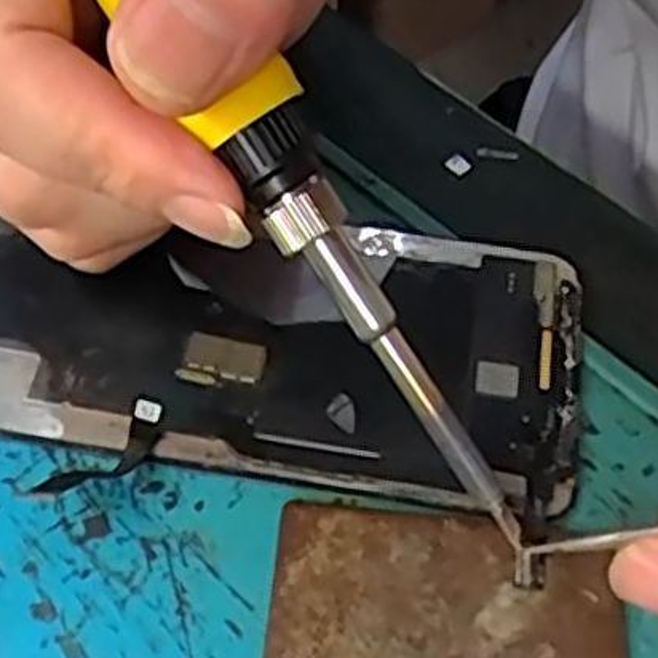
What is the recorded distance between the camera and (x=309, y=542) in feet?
0.603

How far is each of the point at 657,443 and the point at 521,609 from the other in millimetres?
47

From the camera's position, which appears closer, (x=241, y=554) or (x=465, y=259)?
(x=241, y=554)

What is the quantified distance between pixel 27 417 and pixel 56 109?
0.223 feet

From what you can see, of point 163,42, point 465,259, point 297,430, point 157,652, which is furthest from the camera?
point 465,259

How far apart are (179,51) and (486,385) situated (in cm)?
9.3

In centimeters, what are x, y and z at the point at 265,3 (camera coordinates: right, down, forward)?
(-0.9, -4.7, 15.2)

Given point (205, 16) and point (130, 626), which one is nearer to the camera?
point (205, 16)

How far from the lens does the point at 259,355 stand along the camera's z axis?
0.678 feet

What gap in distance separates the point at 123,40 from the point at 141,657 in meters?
0.100

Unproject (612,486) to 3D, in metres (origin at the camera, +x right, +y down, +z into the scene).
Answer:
(0.054, 0.030, 0.197)

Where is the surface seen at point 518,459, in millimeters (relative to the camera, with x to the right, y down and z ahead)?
(36, 25, 195)

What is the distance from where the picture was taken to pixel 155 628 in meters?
0.175

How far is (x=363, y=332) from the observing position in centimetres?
17.7

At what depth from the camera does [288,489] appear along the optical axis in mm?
192

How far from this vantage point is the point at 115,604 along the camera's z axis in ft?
0.583

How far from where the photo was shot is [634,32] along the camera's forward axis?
38.9 centimetres

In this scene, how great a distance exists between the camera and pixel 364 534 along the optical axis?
18.5 cm

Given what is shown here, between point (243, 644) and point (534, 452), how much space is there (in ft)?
0.214

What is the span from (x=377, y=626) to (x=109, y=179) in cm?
8.7

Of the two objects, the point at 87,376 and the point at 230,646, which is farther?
the point at 87,376

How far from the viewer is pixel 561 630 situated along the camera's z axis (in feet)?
0.578

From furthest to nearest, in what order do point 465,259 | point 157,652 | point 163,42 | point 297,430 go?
point 465,259 → point 297,430 → point 157,652 → point 163,42
